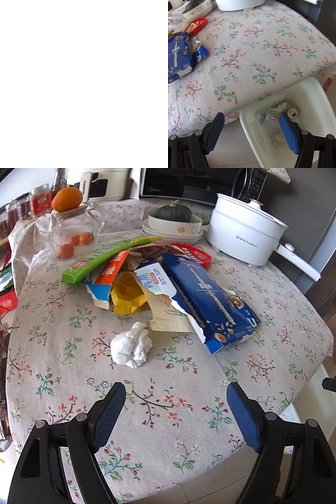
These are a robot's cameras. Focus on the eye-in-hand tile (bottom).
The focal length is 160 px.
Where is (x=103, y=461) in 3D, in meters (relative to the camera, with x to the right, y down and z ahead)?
(-0.069, 0.127, 0.115)

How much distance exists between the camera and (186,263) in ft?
0.80

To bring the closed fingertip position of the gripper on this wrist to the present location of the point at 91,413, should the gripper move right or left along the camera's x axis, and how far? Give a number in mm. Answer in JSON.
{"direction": "left", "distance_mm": 51}

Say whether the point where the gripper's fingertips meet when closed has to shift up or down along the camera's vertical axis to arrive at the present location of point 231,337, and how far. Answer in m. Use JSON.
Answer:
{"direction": "up", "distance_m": 0.039}

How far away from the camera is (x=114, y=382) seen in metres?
0.17

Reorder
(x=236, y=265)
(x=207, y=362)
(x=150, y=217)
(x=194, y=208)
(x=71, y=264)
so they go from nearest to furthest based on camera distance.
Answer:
(x=207, y=362), (x=71, y=264), (x=150, y=217), (x=236, y=265), (x=194, y=208)

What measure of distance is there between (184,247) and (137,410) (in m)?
0.37

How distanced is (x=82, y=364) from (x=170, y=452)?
144mm

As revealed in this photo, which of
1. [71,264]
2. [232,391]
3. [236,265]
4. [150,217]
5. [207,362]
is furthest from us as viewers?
[236,265]

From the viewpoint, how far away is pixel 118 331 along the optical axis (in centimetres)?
20.8

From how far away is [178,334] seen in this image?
0.22 meters

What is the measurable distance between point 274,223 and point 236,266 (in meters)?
0.17

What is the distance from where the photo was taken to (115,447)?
0.13 m

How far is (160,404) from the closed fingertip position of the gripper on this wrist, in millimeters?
50

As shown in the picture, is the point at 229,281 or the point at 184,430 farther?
the point at 229,281

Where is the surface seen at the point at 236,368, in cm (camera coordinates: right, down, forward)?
(9.3, 4.3, 19.8)

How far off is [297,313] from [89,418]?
457mm

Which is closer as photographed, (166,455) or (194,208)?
(166,455)

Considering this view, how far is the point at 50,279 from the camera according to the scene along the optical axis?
0.835 feet

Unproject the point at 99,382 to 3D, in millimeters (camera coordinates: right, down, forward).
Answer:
(-79, 52, 165)

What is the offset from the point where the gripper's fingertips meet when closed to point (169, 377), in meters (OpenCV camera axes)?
(-0.006, 0.008, 0.052)

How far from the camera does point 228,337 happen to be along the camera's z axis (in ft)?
0.59

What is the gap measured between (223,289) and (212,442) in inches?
9.75

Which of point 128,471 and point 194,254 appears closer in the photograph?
point 128,471

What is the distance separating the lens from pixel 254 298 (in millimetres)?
297

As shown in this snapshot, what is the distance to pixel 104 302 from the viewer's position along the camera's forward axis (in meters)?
0.19

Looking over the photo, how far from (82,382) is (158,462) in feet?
0.40
